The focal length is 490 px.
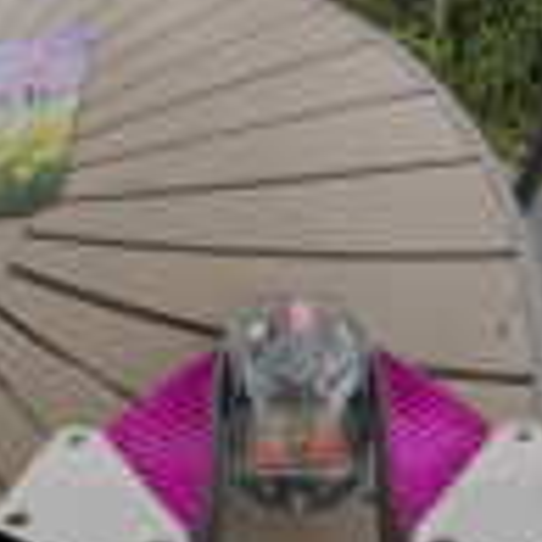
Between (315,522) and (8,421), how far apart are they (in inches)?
5.84

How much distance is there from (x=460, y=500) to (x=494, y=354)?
159 mm

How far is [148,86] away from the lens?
0.341 meters

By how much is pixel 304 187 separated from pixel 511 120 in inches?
54.23

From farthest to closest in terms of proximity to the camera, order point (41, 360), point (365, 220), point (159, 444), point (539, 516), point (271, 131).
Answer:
point (271, 131)
point (365, 220)
point (41, 360)
point (159, 444)
point (539, 516)

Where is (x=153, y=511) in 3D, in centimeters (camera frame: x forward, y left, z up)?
(8.3, 2.2, -4.7)

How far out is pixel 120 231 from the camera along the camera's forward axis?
0.269 m

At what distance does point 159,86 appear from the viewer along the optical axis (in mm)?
341

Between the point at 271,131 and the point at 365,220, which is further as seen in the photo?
the point at 271,131

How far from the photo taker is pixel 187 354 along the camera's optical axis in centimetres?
23.0

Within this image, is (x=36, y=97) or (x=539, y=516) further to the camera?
(x=36, y=97)

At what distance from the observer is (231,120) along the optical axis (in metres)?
0.318

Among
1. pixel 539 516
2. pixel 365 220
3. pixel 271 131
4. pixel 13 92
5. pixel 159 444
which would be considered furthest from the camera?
pixel 13 92

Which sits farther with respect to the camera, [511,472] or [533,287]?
[533,287]

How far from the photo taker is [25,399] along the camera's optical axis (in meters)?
0.213

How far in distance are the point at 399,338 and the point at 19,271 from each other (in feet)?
0.686

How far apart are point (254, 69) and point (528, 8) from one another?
3.894 ft

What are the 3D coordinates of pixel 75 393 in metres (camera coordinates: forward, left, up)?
(0.217, 0.093, -0.062)

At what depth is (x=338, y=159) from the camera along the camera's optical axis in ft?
0.973

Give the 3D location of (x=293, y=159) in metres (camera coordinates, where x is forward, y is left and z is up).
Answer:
(0.297, -0.014, 0.069)

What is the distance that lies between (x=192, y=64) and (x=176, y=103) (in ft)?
0.167

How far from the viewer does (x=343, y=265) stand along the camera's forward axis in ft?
0.839

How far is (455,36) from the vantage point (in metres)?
1.409
